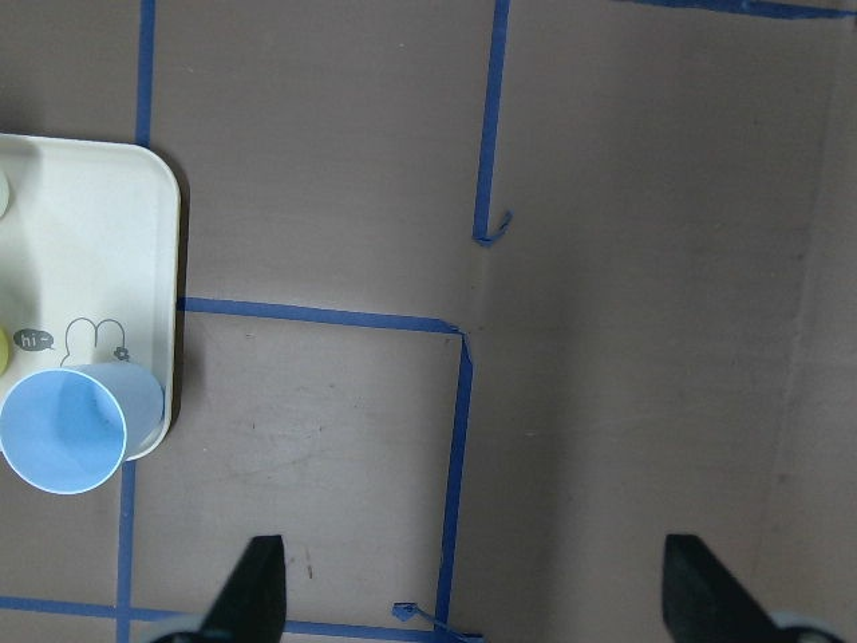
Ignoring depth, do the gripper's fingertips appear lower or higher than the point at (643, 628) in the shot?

The gripper's fingertips are higher in the shot.

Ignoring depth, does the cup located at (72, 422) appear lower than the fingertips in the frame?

No.

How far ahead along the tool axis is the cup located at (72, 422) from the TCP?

Around 261mm forward.

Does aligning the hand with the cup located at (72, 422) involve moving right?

no

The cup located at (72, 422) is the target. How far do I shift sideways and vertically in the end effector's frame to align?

The gripper should go 261mm left and 40mm down.

